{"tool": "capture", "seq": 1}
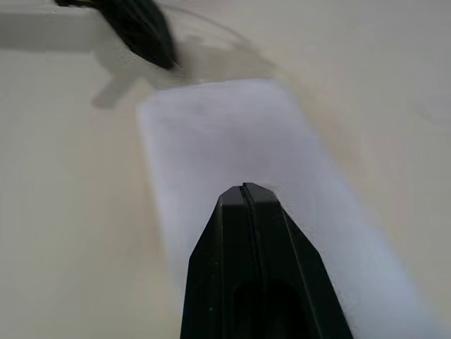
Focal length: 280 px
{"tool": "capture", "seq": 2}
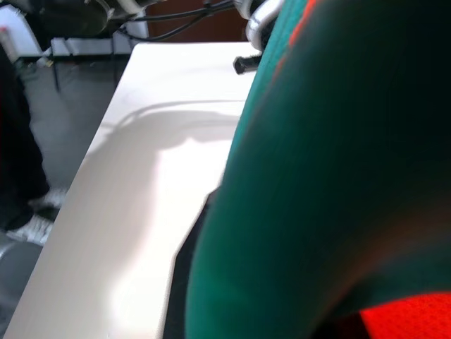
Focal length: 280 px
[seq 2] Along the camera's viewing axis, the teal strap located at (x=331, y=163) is 5.6 centimetres out.
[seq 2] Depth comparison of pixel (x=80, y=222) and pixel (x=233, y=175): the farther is pixel (x=80, y=222).
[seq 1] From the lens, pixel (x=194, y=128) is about 15.6 centimetres away.
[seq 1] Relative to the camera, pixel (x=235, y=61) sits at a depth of 22.1 centimetres.
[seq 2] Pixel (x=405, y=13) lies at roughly 4.8 centimetres from the camera.
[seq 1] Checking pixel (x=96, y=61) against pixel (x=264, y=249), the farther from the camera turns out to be pixel (x=96, y=61).
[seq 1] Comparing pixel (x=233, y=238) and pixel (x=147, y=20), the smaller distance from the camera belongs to pixel (x=233, y=238).
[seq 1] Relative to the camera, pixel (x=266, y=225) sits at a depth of 6.7 centimetres.
